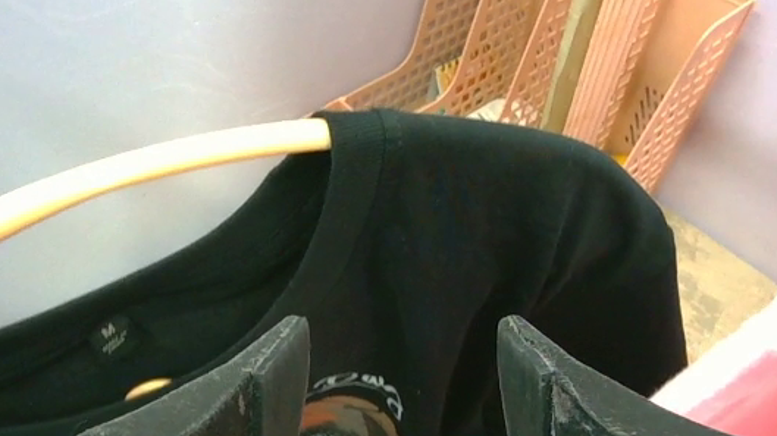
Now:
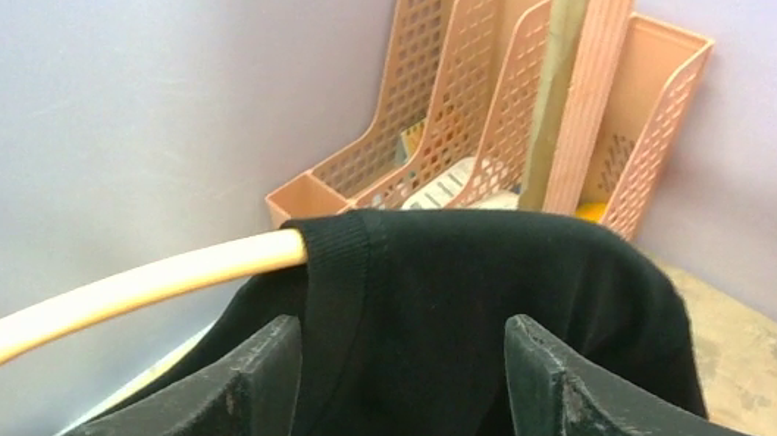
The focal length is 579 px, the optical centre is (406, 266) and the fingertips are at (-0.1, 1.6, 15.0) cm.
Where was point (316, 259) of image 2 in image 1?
[339, 146]
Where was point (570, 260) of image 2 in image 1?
[566, 177]
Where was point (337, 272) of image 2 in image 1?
[355, 160]
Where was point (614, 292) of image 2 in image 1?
[605, 216]
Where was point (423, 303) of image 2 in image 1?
[428, 198]
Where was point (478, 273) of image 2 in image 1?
[480, 178]
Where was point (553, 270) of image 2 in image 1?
[549, 185]
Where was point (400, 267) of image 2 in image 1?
[411, 163]
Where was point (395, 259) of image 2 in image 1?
[408, 155]
